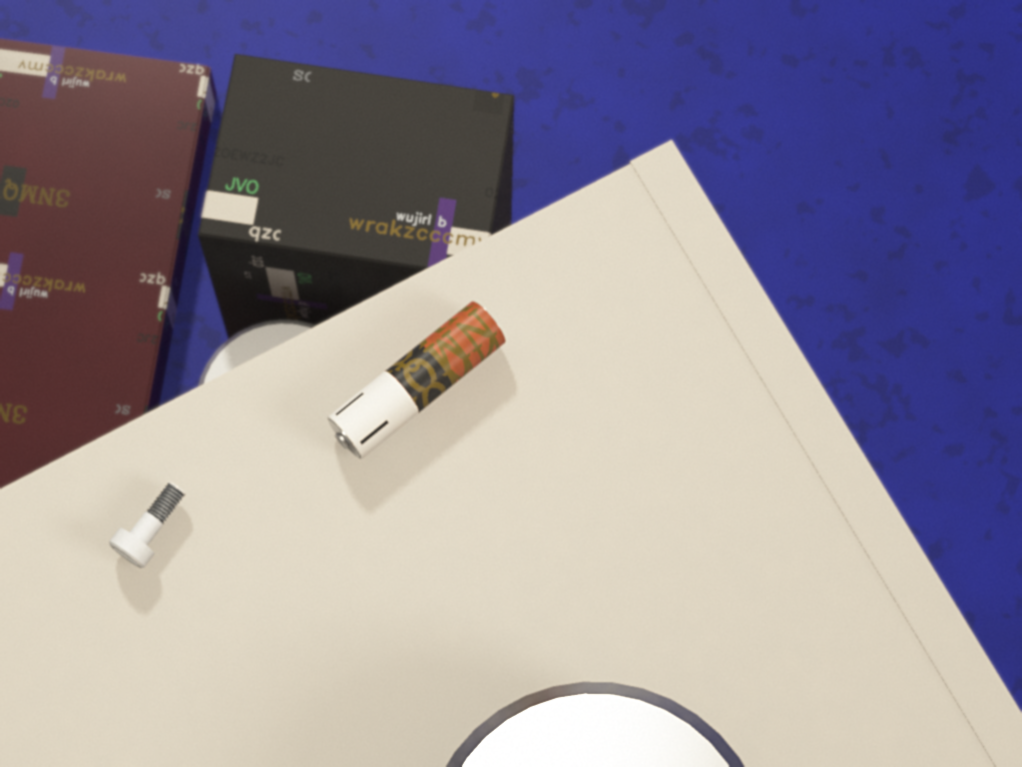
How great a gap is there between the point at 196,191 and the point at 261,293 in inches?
6.03

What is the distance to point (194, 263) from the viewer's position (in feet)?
3.526

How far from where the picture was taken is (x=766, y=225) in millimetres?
1081

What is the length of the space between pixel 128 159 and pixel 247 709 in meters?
0.400

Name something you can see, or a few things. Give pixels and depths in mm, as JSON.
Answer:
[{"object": "battery", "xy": [416, 380], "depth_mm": 718}]

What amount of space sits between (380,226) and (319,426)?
17.3cm

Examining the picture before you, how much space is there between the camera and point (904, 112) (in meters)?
1.096

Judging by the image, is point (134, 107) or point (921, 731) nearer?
point (921, 731)

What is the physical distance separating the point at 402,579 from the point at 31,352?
14.16 inches

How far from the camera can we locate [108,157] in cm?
105.9

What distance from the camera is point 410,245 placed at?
2.913 ft

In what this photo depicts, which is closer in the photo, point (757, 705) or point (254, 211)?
point (757, 705)

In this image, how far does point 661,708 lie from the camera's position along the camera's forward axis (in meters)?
0.672

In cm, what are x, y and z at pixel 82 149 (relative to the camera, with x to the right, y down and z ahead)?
(-16.5, -9.0, 106.0)

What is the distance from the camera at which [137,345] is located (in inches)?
40.83

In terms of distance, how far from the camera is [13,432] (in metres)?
1.027

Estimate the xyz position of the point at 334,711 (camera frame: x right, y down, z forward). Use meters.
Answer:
(-0.045, 0.084, 0.706)

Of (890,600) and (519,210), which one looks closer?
(890,600)
